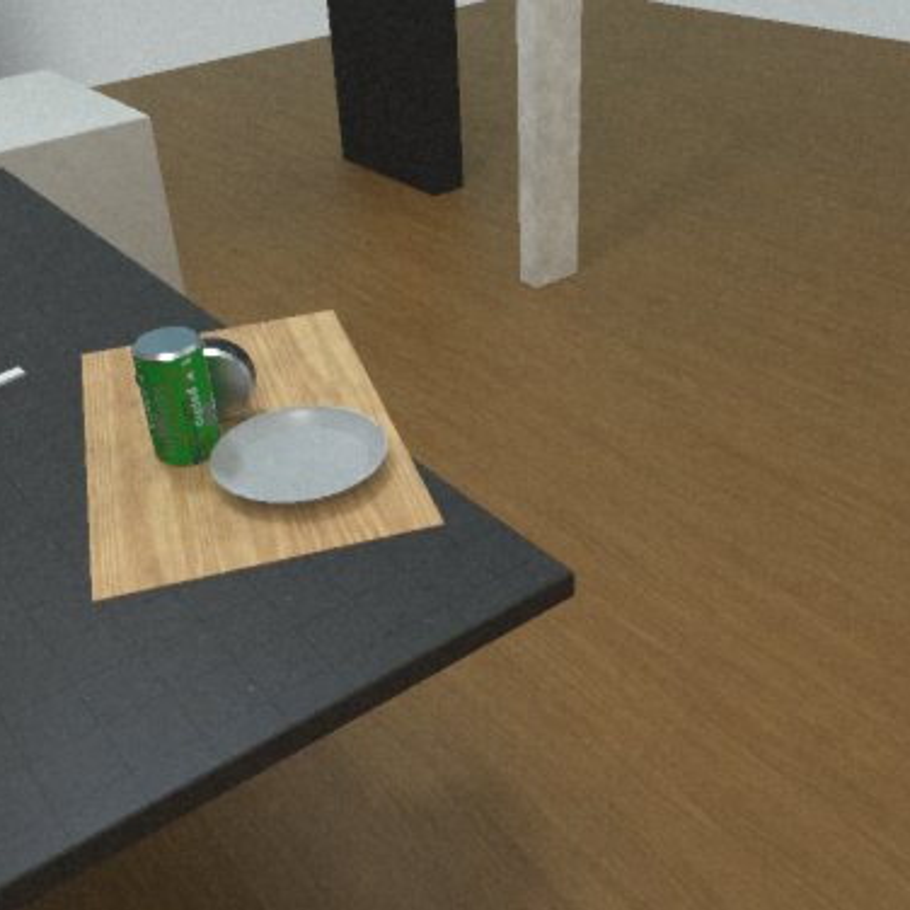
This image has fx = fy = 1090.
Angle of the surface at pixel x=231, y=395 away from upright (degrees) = 0°
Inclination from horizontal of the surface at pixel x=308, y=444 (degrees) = 0°
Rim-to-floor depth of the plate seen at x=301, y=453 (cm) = 1.5 centimeters
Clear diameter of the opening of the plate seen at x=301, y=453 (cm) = 16.4 centimeters
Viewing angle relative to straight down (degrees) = 57°
